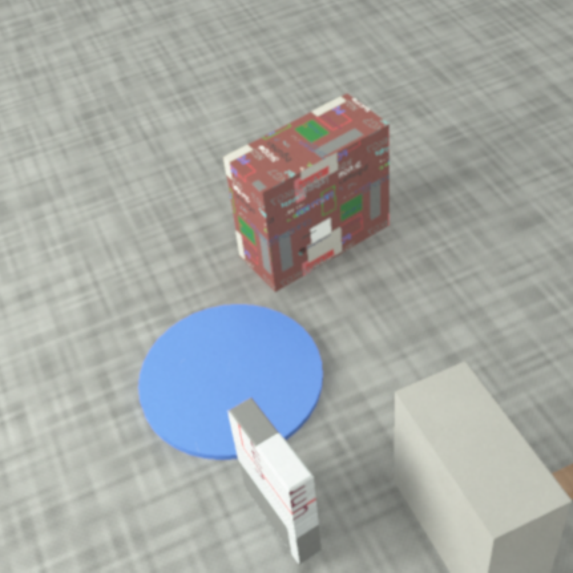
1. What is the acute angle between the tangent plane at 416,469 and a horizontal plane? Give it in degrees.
around 90 deg
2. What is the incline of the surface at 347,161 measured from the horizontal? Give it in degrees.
around 90 deg
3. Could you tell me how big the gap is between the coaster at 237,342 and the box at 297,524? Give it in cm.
around 1.1 cm
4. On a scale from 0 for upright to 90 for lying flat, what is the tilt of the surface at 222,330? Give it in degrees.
around 90 deg
